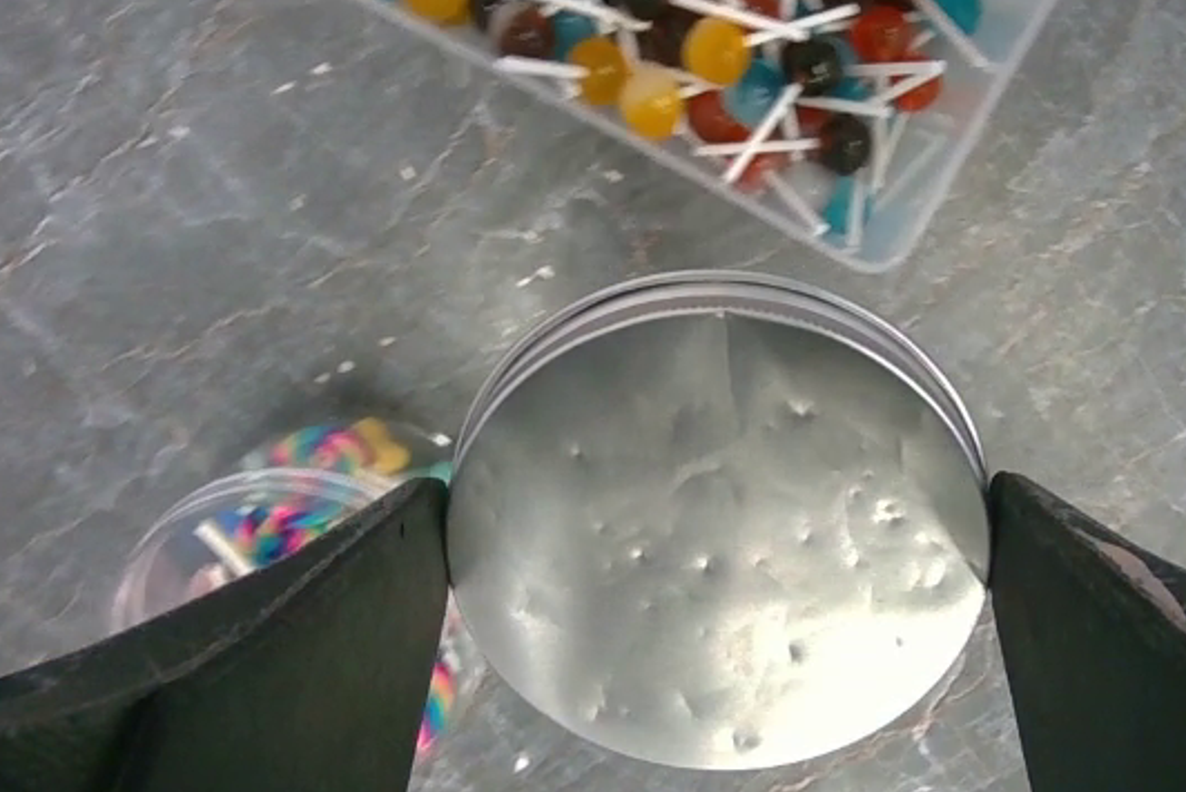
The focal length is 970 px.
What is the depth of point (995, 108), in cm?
24.9
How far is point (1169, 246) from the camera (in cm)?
26.2
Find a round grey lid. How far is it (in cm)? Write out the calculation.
Location: (718, 529)
Endpoints: (448, 530), (986, 542)
Apparent size = √((986 − 448)² + (542 − 530)²) = 538 px
True size ≈ 7.7 cm
Distance from the camera = focal length × true size ÷ apparent size = 970 × 7.7 ÷ 538 = 13.9 cm
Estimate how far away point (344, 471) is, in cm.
24.0
